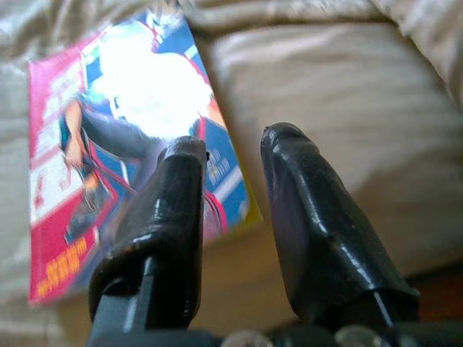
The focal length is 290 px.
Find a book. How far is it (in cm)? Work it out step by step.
Pixel: (127, 90)
Endpoints: (29, 181), (219, 110)
Span in pixels = √((219 - 29)² + (181 - 110)²) = 203 px
Physical span ≈ 13.4 cm
Distance = focal length · physical span / span in pixels = 290 · 13.4 / 203 = 19.1 cm
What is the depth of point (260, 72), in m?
0.194
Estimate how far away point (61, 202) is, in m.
0.182
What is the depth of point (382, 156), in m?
0.155
